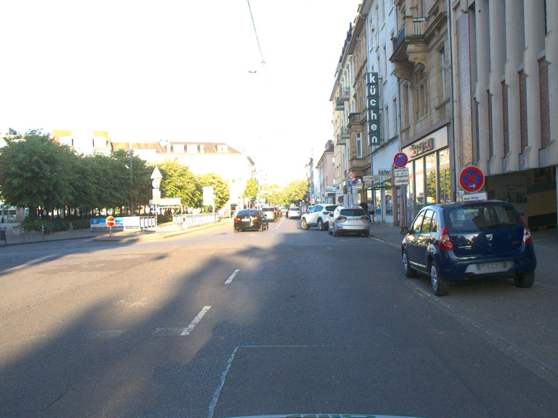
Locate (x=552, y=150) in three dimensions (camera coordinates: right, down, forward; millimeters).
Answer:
(6664, -1356, 13477)

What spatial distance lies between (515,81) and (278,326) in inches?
482

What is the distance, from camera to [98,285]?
39.4 feet

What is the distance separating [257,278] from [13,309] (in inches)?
181

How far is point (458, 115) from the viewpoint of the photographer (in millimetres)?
21544

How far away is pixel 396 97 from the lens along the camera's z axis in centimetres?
3381

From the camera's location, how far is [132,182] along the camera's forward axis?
62907mm

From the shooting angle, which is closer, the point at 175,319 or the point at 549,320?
the point at 549,320

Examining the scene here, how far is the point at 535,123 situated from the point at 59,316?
40.8 feet

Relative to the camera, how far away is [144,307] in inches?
356

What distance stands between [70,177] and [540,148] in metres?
39.1

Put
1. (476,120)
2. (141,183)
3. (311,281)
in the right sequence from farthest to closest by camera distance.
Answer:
(141,183)
(476,120)
(311,281)

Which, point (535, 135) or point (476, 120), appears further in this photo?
point (476, 120)

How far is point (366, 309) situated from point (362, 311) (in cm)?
28

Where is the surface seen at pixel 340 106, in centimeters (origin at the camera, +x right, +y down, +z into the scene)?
(719, -1134, 6520)

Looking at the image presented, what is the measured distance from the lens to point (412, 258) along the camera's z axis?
11665 millimetres

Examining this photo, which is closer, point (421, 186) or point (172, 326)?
point (172, 326)

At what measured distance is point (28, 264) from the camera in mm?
19072

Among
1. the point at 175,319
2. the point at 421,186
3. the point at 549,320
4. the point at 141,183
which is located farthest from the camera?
the point at 141,183

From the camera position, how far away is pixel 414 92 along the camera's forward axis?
94.5 ft

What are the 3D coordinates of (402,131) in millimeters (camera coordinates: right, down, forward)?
(7114, -4215, 32031)

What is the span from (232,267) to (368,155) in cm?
3328

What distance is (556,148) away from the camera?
1348 centimetres
